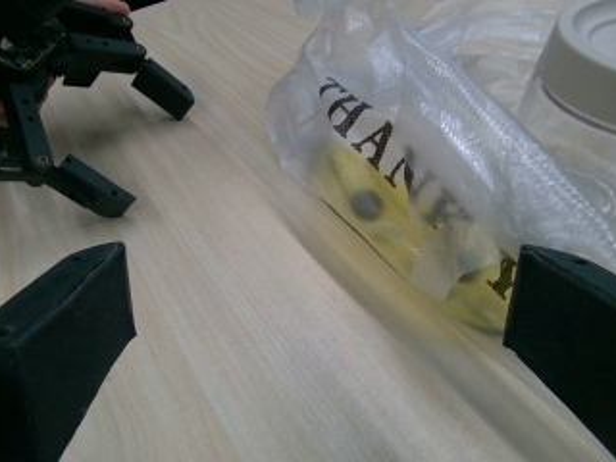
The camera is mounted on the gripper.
farther one between the point at column 407, row 51 and the point at column 39, row 179 = point at column 39, row 179
range the point at column 409, row 359 to the point at column 420, row 443 (cm) = 3.3
the point at column 131, row 174 / the point at column 387, row 174 distance (cm) = 17.0
